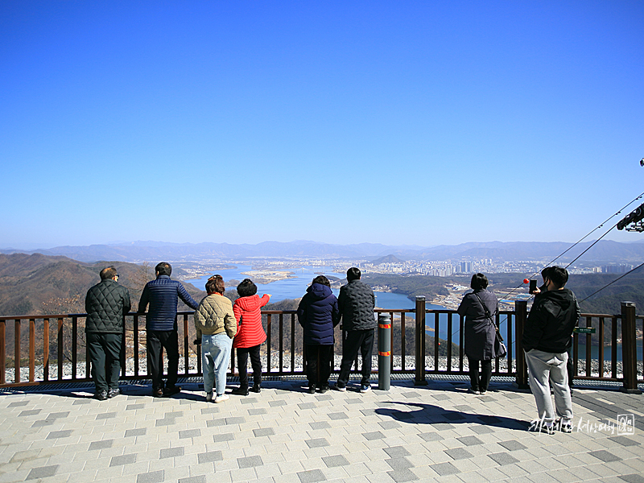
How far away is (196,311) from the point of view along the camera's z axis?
5624 millimetres

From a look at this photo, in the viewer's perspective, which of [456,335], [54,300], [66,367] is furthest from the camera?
[54,300]

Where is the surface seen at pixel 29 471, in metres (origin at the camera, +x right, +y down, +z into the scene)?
(-2.74, 2.16, 3.63)

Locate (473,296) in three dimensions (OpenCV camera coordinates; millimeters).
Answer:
(2233, 817, 5698)

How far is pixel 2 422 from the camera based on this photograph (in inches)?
188

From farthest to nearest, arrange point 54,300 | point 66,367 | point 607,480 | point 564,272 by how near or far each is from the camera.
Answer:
point 54,300, point 66,367, point 564,272, point 607,480

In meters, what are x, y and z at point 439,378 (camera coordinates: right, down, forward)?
(2.05, 2.39, 6.72)

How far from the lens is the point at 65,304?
1916cm

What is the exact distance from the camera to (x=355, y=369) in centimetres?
682

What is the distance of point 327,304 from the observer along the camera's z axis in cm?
592

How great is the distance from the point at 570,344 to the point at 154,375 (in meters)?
5.68

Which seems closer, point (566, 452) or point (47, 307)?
point (566, 452)

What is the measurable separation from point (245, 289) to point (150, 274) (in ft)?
53.3

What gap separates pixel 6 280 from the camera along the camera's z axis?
1343 inches

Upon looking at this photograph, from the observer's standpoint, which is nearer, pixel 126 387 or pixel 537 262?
pixel 126 387

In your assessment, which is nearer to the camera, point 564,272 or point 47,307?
point 564,272

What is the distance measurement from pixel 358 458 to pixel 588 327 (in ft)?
13.6

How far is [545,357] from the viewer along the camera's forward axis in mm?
4423

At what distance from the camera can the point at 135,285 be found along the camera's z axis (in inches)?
752

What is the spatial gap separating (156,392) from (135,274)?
1595 cm

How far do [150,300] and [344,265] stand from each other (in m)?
27.3

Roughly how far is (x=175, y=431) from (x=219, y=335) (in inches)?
56.5

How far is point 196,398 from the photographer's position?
5.71 meters
